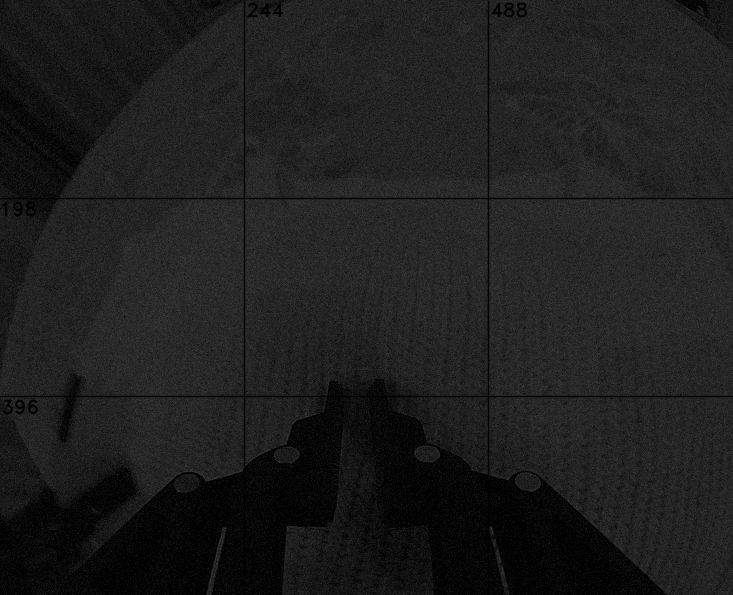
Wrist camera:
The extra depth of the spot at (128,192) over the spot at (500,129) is 0.12 m.
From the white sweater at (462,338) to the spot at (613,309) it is 0.07 m.
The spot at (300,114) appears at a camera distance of 0.25 m.
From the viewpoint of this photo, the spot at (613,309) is 0.11 m away.
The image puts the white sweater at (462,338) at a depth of 0.12 m.
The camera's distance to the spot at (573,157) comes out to 0.16 m.
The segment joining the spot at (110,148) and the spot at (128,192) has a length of 0.29 m.
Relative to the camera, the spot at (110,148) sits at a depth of 0.43 m.
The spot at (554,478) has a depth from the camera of 0.09 m.
